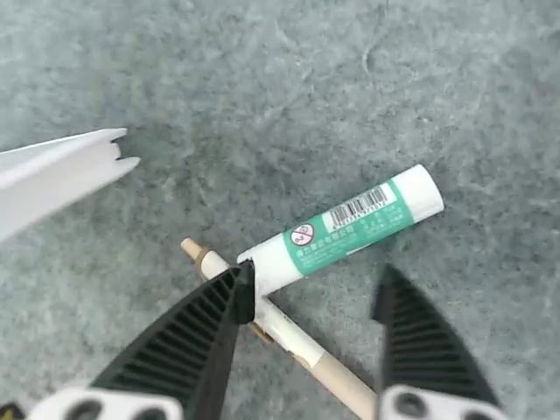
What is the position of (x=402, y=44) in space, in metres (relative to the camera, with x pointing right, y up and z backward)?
(0.052, 0.076, -0.180)

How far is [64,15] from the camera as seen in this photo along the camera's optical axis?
0.742 feet

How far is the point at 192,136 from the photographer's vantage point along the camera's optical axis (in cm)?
19.9

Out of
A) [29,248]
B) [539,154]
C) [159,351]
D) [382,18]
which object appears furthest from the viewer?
[29,248]

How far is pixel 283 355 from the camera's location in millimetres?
170

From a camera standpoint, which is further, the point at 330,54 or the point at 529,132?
the point at 330,54

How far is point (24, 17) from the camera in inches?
9.18

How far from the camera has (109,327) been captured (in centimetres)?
19.8

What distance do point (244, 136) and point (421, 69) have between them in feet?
0.283

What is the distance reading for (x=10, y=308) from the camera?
0.715ft

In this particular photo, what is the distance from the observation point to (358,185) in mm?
170

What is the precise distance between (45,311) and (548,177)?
0.247 metres

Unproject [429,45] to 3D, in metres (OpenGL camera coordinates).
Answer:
(0.063, 0.074, -0.177)

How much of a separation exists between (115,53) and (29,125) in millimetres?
65

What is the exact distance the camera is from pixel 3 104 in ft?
0.754

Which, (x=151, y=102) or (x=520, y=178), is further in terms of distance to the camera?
(x=151, y=102)

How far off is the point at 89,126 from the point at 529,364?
0.233 m
